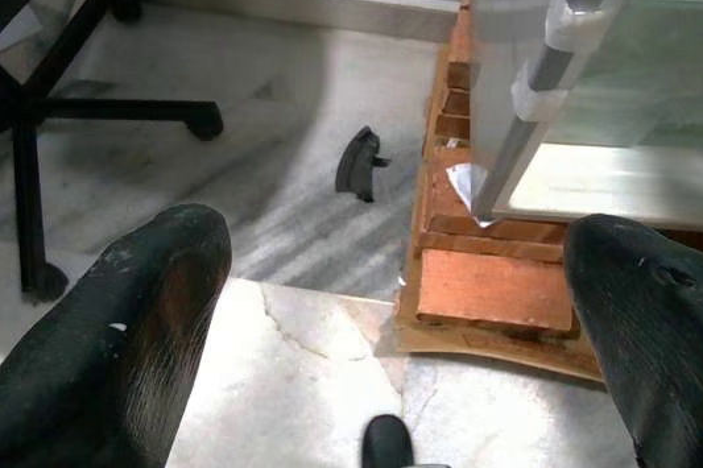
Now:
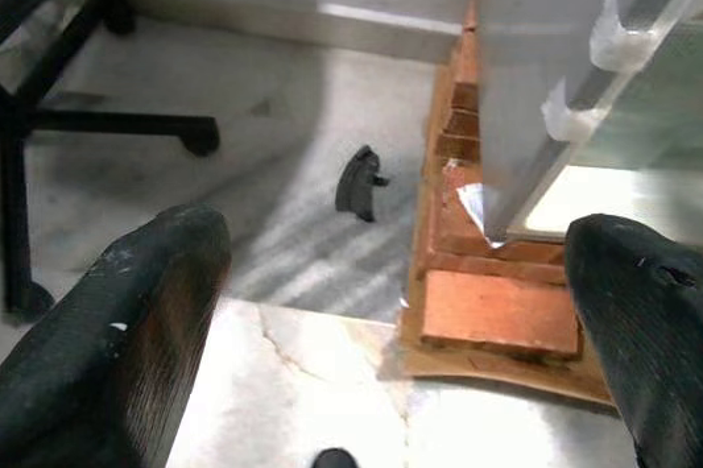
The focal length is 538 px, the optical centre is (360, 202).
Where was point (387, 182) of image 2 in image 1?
[387, 163]
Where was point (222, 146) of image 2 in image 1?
[225, 131]
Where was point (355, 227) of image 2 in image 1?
[355, 207]
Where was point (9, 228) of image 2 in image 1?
[24, 212]
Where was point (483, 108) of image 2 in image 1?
[473, 88]
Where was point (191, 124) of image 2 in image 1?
[196, 109]
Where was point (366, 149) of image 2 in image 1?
[366, 130]
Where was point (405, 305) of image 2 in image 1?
[403, 283]
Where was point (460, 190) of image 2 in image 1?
[450, 170]
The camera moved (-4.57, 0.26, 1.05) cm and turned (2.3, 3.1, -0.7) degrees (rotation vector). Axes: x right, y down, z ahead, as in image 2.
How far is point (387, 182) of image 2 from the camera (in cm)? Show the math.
Same point in image 1: (387, 163)
Lens distortion: small
With the camera's turn undone = (387, 163) rotated by (-2.3, -3.1, 0.7) degrees = (358, 185)
Disparity in x = 358 − 387 = -29 px
Pixels from centre = 358 − 360 = -2 px
Depth = (focal length × move right − pixels from centre × move ahead) ÷ disparity = (538 × (-4.57) − (-2) × 1.05) ÷ (-29) = (-2458.66 − (-2.1)) ÷ (-29) = -2456.56 ÷ (-29) = 84.7 cm
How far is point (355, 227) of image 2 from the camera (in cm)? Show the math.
Same point in image 1: (355, 207)
Lens distortion: small
With the camera's turn undone = (355, 207) rotated by (-2.3, -3.1, 0.7) degrees = (326, 228)
Disparity in x = 326 − 355 = -29 px
Pixels from centre = 326 − 360 = -34 px
Depth = (focal length × move right − pixels from centre × move ahead) ÷ disparity = (538 × (-4.57) − (-34) × 1.05) ÷ (-29) = (-2458.66 − (-35.7)) ÷ (-29) = -2422.96 ÷ (-29) = 83.6 cm
